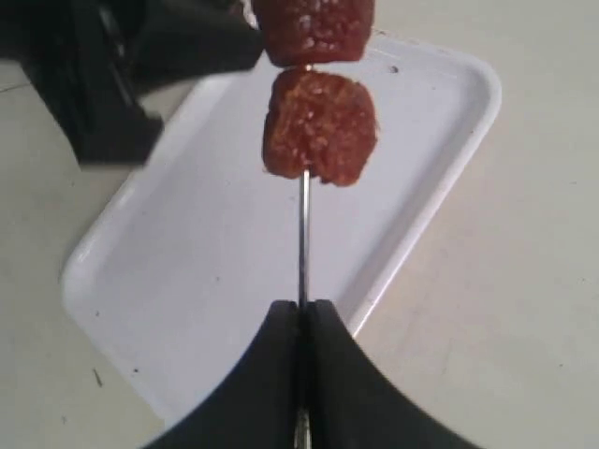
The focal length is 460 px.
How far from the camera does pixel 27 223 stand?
1.200 feet

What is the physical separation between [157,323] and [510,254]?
203 millimetres

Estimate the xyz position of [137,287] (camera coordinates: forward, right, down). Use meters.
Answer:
(0.298, -0.103, 0.053)

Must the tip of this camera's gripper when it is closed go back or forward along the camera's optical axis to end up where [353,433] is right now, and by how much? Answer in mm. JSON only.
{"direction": "back", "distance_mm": 57}

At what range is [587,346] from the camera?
0.650 ft

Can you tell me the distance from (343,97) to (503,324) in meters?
0.162

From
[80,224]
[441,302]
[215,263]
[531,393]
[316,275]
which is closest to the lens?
[531,393]

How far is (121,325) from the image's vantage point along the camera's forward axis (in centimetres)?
29.2

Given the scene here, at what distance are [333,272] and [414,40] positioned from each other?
0.150 meters

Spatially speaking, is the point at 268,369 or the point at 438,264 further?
the point at 438,264

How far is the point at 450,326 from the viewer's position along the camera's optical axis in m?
0.221

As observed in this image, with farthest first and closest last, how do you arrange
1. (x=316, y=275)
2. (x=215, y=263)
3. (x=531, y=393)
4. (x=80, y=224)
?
(x=80, y=224) > (x=215, y=263) > (x=316, y=275) > (x=531, y=393)

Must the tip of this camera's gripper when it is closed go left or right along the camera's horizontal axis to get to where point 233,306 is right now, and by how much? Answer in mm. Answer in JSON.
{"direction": "left", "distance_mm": 39}

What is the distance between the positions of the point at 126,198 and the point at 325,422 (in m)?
0.285

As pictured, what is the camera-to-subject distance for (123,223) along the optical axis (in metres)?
0.321

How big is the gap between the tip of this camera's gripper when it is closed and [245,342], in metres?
0.147

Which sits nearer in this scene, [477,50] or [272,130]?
[272,130]

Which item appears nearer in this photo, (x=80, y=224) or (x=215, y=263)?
(x=215, y=263)

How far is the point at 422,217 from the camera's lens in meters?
0.238

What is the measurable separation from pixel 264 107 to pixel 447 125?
12.1cm

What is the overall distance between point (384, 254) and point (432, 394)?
70 mm

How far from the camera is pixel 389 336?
230mm

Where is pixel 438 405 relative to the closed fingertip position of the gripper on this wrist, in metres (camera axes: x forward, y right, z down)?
(0.091, 0.062, 0.057)

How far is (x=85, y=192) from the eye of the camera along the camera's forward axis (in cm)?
35.2

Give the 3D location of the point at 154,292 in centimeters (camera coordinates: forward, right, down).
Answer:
(29.2, -9.0, 5.4)

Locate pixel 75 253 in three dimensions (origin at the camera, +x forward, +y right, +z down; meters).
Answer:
(0.320, -0.153, 0.033)

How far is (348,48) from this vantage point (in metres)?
0.099
